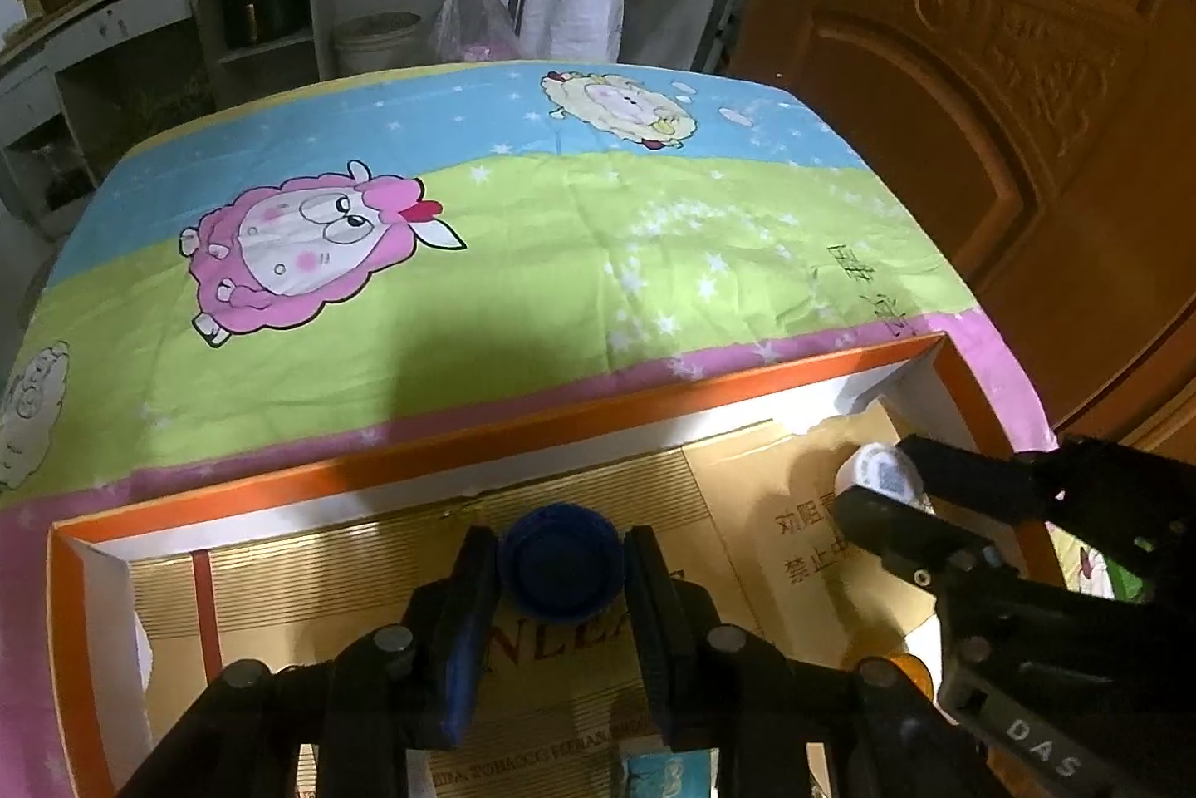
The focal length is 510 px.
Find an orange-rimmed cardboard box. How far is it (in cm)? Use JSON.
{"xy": [923, 378], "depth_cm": 16.2}
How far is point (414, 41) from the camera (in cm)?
115.5
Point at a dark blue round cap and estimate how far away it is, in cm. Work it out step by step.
Location: (559, 558)
Edge pixels: (542, 507), (580, 621)
Size in the image = √((580 − 542)² + (621 − 507)²) = 120 px
Real size ≈ 2.9 cm
Depth = focal length × real size / size in the image = 510 × 2.9 / 120 = 12.3 cm
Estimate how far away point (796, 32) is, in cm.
59.4
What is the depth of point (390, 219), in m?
0.19
